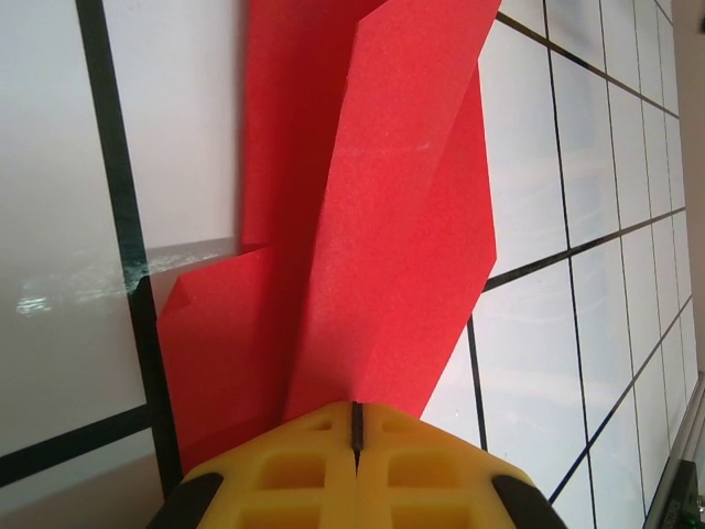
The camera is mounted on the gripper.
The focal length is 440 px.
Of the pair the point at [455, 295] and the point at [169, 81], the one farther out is the point at [455, 295].
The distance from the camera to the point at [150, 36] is 7.3 cm.
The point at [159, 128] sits 7.4 cm from the camera.
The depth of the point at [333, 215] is 8.3 cm.
